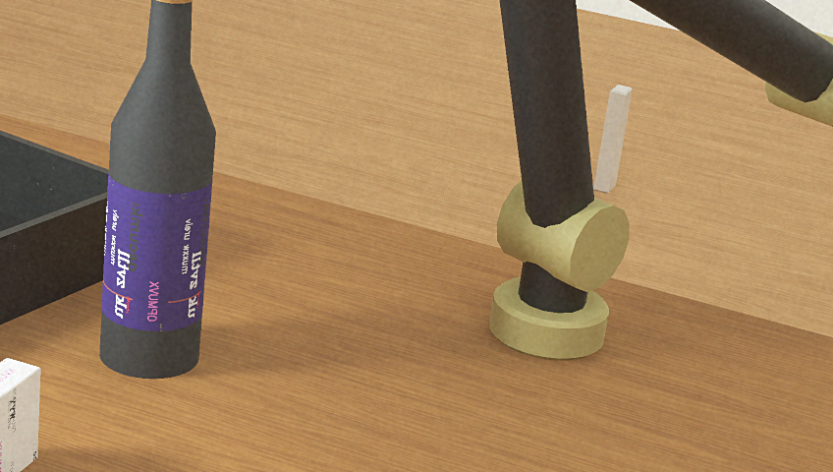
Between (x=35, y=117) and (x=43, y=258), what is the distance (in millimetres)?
2915

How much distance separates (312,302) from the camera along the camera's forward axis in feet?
4.685

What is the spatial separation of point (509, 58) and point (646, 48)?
421.9 cm

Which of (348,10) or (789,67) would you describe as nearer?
(789,67)

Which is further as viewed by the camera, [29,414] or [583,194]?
[583,194]

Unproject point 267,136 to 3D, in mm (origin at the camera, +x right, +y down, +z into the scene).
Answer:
(-373, -250, 4243)

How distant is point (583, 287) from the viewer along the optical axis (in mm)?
1362

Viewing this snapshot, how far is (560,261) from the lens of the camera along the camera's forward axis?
134.5cm

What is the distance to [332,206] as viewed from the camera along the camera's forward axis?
163.0cm

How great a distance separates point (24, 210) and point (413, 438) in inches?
18.51

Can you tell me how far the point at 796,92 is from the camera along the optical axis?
146.6 centimetres

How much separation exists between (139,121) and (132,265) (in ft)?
0.357

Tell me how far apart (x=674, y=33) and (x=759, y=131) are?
952 millimetres

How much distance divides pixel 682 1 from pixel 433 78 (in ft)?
11.677

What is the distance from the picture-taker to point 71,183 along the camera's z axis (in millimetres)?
1464

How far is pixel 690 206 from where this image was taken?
162.89 inches

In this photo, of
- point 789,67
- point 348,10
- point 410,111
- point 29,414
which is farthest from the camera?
point 348,10

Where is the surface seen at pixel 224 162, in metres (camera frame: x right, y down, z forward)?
(-0.458, -0.174, 4.037)

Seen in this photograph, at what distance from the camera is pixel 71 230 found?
136.3 cm

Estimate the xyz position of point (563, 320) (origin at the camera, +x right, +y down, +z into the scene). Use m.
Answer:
(0.119, 0.068, 1.370)

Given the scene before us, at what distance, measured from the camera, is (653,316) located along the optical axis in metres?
1.484

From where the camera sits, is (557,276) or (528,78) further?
(557,276)

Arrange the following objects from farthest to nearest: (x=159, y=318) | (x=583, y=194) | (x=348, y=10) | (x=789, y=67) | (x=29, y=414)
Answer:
(x=348, y=10)
(x=789, y=67)
(x=583, y=194)
(x=159, y=318)
(x=29, y=414)
